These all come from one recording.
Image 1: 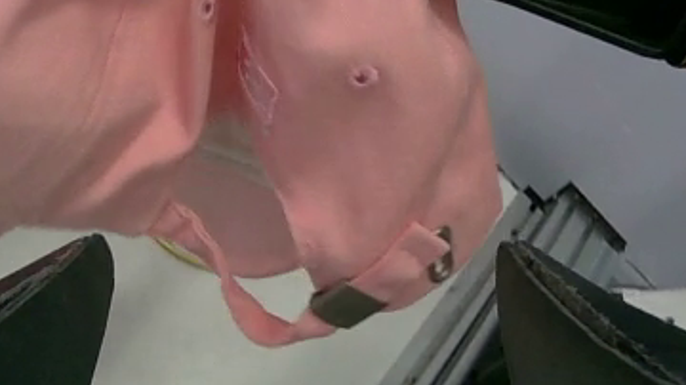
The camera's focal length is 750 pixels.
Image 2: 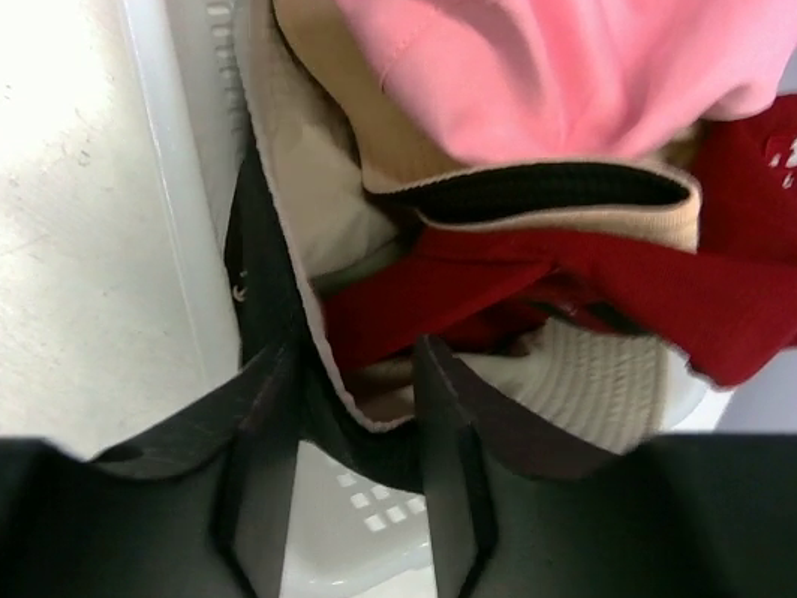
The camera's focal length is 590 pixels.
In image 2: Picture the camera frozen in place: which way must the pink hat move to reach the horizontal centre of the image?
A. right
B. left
B
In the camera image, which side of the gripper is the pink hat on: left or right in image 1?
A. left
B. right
A
